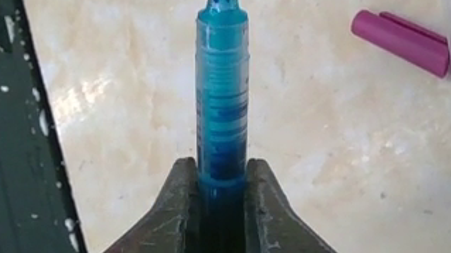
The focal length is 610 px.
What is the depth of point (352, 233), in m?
0.25
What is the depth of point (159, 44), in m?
0.31
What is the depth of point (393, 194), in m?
0.24
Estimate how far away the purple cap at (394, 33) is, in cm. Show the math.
Real size ≈ 4.1 cm
Edges: (356, 14), (448, 60)
Apparent size = √((448 - 356)² + (60 - 14)²) = 103 px
Depth = focal length × real size / apparent size = 610 × 4.1 / 103 = 24.3 cm
